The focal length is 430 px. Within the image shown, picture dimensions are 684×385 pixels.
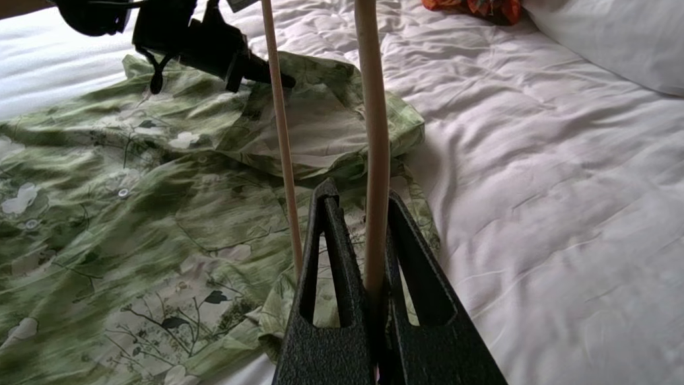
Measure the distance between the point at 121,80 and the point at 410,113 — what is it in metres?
0.465

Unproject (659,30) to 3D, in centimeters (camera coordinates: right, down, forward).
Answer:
(44.3, -22.7, 61.5)

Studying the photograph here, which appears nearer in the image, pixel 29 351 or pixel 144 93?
pixel 29 351

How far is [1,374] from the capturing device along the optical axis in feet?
1.111

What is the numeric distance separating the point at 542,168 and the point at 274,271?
0.350 meters

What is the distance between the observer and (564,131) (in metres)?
0.580

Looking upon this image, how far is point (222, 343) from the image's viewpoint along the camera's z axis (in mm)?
369

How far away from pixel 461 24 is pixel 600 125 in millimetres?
321

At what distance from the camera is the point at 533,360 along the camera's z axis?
0.361m

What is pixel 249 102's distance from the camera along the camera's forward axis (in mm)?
600

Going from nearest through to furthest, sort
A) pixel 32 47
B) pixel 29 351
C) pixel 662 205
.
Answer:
pixel 29 351 < pixel 662 205 < pixel 32 47

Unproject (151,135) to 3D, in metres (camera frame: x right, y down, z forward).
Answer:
(-0.255, -0.076, 0.559)

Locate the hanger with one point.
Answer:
(376, 137)

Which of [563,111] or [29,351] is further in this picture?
[563,111]

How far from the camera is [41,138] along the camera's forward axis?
559 millimetres

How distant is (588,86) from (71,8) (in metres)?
0.689

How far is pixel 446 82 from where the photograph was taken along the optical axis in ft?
2.181

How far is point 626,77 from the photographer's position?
657mm
